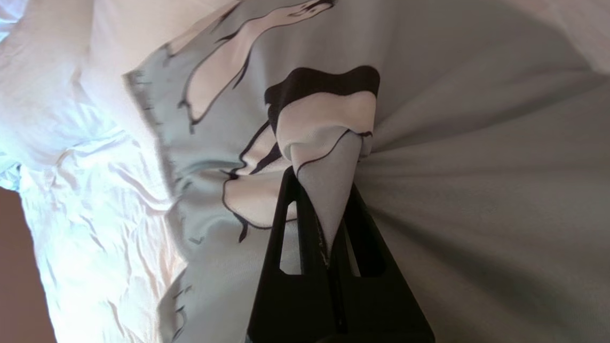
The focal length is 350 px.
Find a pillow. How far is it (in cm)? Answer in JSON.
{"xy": [22, 96], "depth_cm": 98.9}
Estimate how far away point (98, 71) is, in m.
0.775
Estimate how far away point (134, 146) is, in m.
0.974
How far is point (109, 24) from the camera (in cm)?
71.0
